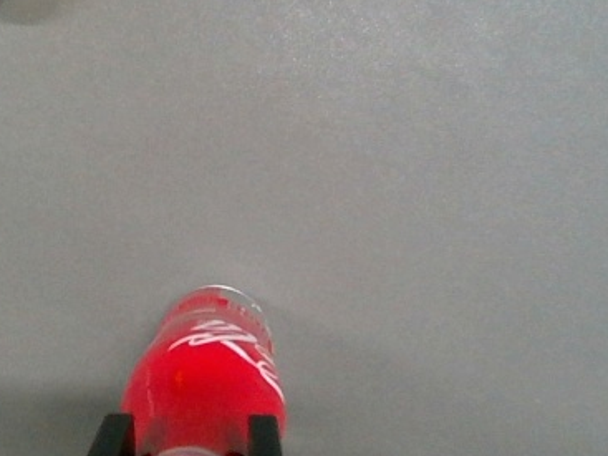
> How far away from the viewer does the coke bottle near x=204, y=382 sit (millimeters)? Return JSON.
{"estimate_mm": 170}
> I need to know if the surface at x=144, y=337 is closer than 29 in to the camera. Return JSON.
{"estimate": true}
